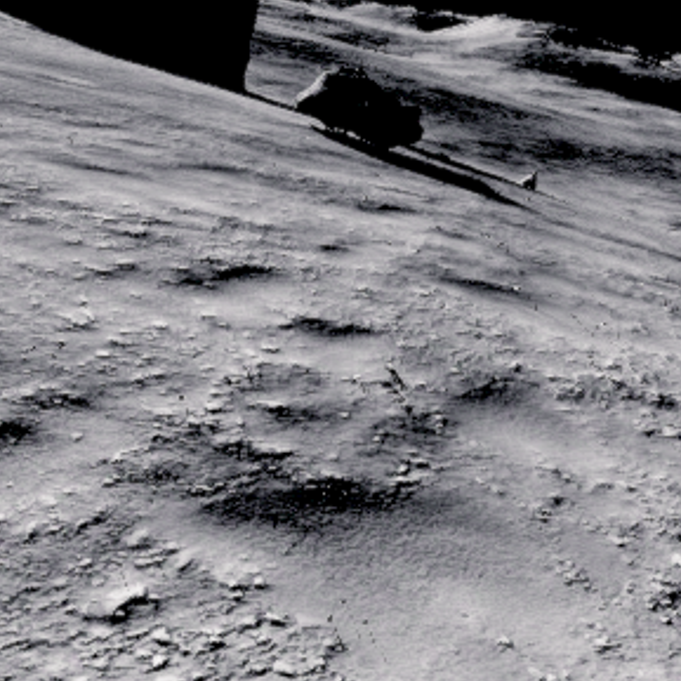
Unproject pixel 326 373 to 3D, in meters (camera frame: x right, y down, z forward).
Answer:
(-0.07, 0.18, 4.36)

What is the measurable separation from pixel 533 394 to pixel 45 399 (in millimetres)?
2818

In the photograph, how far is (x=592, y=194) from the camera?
57.9m

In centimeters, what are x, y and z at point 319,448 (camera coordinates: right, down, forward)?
(-9, 51, 359)

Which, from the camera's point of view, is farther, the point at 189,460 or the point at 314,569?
the point at 189,460

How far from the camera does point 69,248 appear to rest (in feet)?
17.7

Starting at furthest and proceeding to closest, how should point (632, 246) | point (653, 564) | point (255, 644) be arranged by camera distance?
point (632, 246), point (653, 564), point (255, 644)

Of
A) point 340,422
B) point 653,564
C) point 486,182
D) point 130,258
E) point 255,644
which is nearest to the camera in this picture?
point 255,644

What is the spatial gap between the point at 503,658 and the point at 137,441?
1750 mm

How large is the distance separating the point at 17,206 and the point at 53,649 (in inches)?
180

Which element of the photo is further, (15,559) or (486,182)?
(486,182)

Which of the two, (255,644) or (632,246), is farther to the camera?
(632,246)

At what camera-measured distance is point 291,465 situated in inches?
135

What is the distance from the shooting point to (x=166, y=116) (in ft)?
40.5

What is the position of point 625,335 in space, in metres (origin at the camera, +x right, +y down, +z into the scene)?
(2.53, -0.05, 6.51)

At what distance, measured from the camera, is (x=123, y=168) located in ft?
26.7

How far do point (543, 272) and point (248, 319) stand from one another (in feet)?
14.5

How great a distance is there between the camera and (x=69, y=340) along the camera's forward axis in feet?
13.4

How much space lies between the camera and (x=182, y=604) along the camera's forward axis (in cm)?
254

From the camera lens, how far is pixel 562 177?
61.5 meters

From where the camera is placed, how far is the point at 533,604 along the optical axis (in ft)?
9.42

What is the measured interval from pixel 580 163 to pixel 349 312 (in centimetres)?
7155

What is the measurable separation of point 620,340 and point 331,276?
253 centimetres
